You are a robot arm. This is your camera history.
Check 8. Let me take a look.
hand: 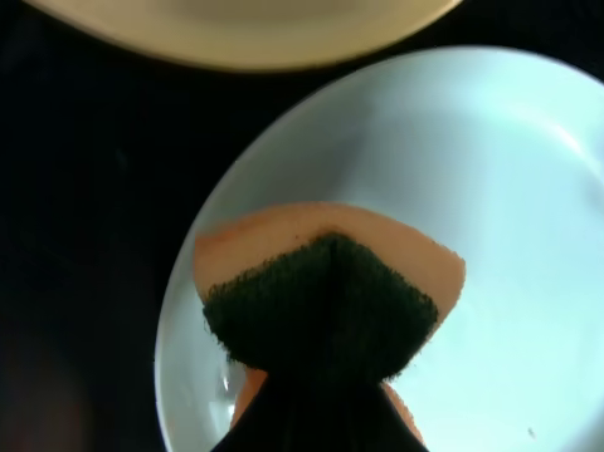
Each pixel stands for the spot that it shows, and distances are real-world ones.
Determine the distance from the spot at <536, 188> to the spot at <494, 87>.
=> 40 mm.
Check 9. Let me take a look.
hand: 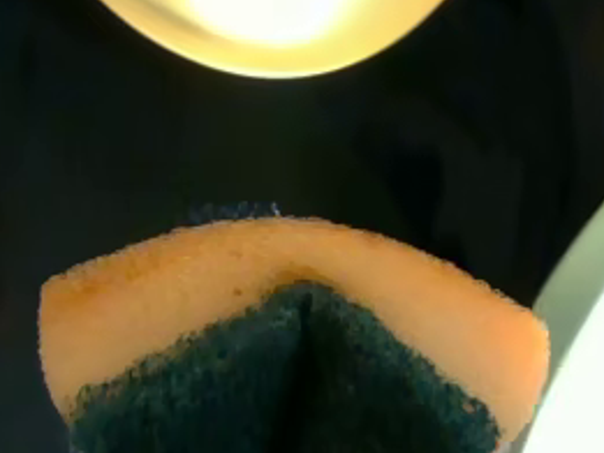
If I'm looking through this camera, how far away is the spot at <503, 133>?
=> 339 mm.
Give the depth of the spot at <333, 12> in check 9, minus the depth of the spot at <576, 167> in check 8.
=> 130 mm.
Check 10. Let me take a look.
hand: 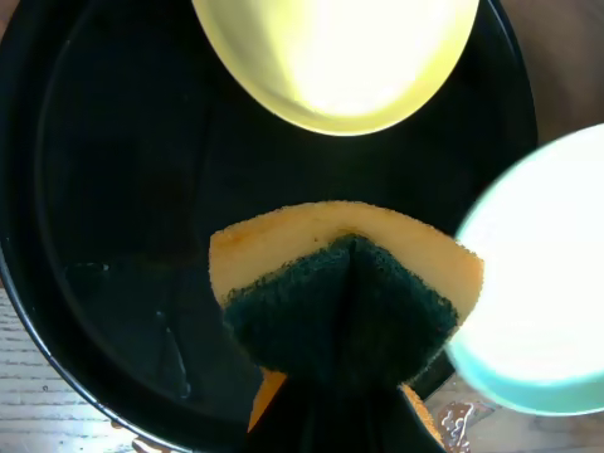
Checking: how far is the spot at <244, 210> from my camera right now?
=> 255 mm.
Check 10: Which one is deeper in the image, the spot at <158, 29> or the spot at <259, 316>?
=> The spot at <158, 29>.
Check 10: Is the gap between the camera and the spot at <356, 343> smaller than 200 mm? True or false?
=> True.
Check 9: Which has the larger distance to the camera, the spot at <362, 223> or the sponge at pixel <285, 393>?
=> The spot at <362, 223>.
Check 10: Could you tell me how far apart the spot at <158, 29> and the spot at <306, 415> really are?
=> 218 mm.
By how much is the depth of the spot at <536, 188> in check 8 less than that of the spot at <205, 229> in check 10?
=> 104 mm.
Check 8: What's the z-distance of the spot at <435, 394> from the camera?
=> 150 mm.
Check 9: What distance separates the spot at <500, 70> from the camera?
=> 334 mm.
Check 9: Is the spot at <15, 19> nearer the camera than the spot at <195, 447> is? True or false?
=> False.
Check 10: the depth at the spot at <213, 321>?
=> 257 mm.
